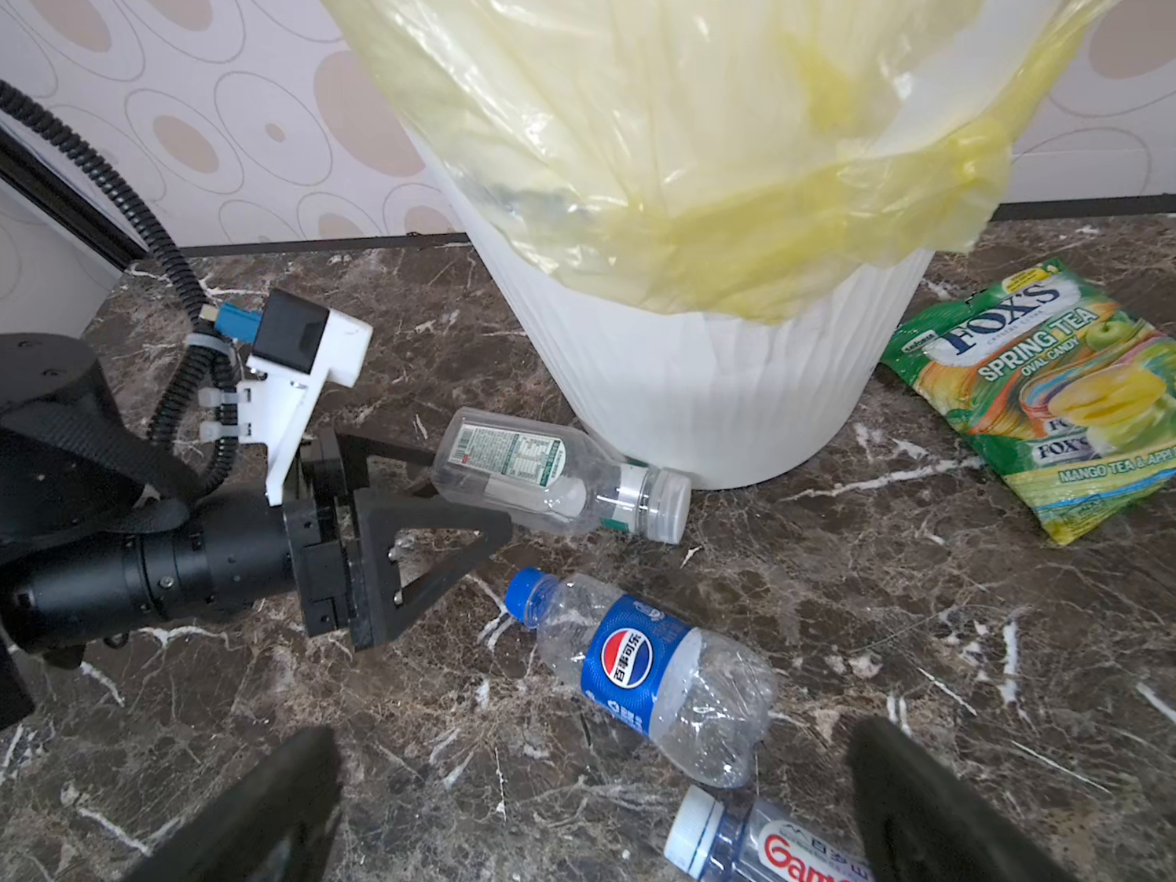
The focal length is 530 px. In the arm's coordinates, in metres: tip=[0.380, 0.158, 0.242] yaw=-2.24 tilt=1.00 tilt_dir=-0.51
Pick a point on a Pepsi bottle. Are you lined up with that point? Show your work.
Pepsi bottle: at (666, 674)
Going straight down, the gripper lands at: (679, 760)
Error right in the image: about -0.002 m
Error up in the image: about 0.033 m
Image right, in the arm's axes = (cos(yaw), sin(yaw)) = (cos(-2.24), sin(-2.24)) = (-0.620, -0.784)
Image up, in the arm's axes = (-sin(yaw), cos(yaw)) = (0.784, -0.620)
Move = error right * image right + error up * image up = -0.002 * (-0.620, -0.784) + 0.033 * (0.784, -0.620) = (0.027, -0.019) m
Goal = tip + move = (0.380, 0.158) + (0.027, -0.019) = (0.407, 0.139) m
Length of the move = sqrt(0.027^2 + (-0.019)^2) = 0.033 m
Lined up (within 0.02 m)? 0.033 >= 0.02, so no
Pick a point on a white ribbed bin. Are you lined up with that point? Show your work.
White ribbed bin: at (713, 396)
Going straight down, the gripper lands at: (679, 760)
Error right in the image: about 0.034 m
Error up in the image: about 0.135 m
Image right, in the arm's axes = (cos(yaw), sin(yaw)) = (cos(-2.24), sin(-2.24)) = (-0.620, -0.784)
Image up, in the arm's axes = (-sin(yaw), cos(yaw)) = (0.784, -0.620)
Move = error right * image right + error up * image up = 0.034 * (-0.620, -0.784) + 0.135 * (0.784, -0.620) = (0.085, -0.110) m
Goal = tip + move = (0.380, 0.158) + (0.085, -0.110) = (0.465, 0.048) m
Length of the move = sqrt(0.085^2 + (-0.110)^2) = 0.139 m
Lined up (within 0.02 m)? 0.139 >= 0.02, so no
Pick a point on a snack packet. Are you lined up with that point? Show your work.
Snack packet: at (1079, 399)
Going straight down, the gripper lands at: (679, 760)
Error right in the image: about 0.235 m
Error up in the image: about 0.163 m
Image right, in the arm's axes = (cos(yaw), sin(yaw)) = (cos(-2.24), sin(-2.24)) = (-0.620, -0.784)
Image up, in the arm's axes = (-sin(yaw), cos(yaw)) = (0.784, -0.620)
Move = error right * image right + error up * image up = 0.235 * (-0.620, -0.784) + 0.163 * (0.784, -0.620) = (-0.018, -0.285) m
Goal = tip + move = (0.380, 0.158) + (-0.018, -0.285) = (0.362, -0.127) m
Length of the move = sqrt((-0.018)^2 + (-0.285)^2) = 0.286 m
Lined up (within 0.02 m)? 0.286 >= 0.02, so no
